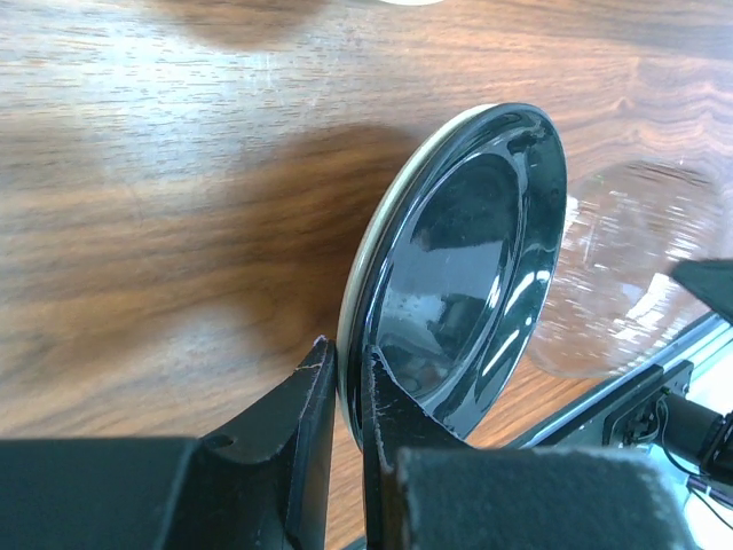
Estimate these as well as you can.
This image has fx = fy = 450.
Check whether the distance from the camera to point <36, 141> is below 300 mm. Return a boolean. True
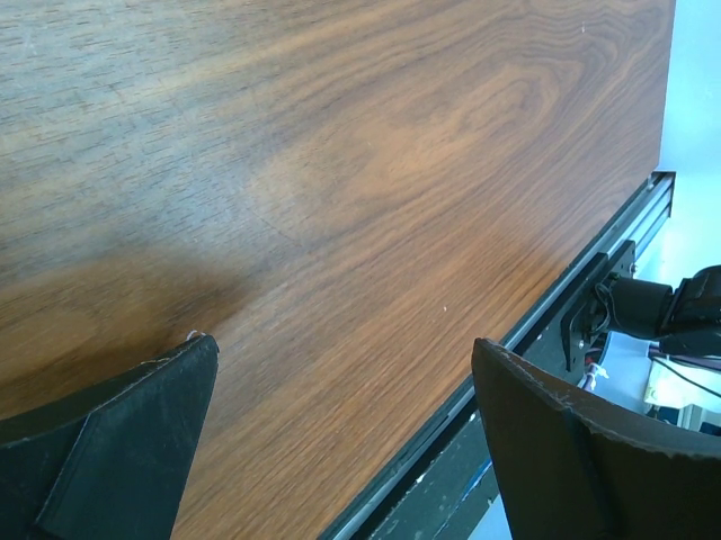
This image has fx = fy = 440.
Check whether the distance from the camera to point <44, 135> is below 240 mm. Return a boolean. True
